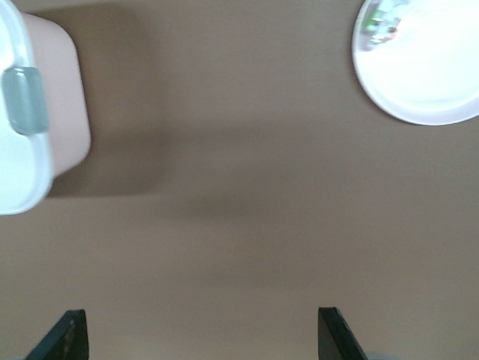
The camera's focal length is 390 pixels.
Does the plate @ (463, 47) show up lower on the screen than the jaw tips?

no

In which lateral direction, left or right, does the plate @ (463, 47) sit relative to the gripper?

right

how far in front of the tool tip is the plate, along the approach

11.3 inches

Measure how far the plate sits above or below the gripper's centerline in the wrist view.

6.6 inches up

